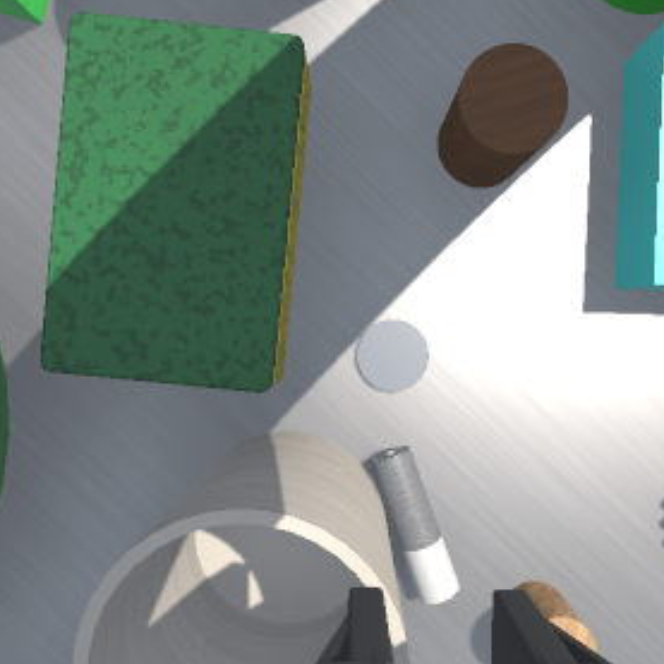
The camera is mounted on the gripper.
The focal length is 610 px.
whether the point at x=51, y=173 is farther from the viewer than the sponge at x=176, y=202
Answer yes or no.
Yes
What's the z-distance of the battery at x=415, y=526 from the camera (centimeters)?
~19.3 centimeters
How far is the point at x=272, y=619 located from the mug at x=228, y=622 (centimeters)?
~1.7 centimeters
Tell which is farther away: the coin at x=391, y=355 or the cylinder at x=502, y=113.
The coin
